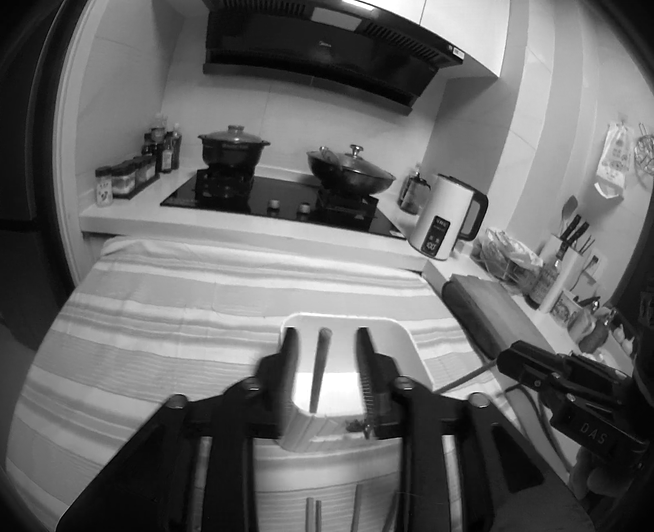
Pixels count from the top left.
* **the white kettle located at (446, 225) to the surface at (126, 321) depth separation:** 0.336 m
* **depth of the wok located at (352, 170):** 0.703 m
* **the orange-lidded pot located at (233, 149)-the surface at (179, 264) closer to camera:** the surface at (179, 264)
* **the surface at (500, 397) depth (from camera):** 0.367 m
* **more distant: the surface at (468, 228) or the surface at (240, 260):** the surface at (468, 228)
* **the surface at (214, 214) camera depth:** 0.608 m
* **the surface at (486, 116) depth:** 0.687 m
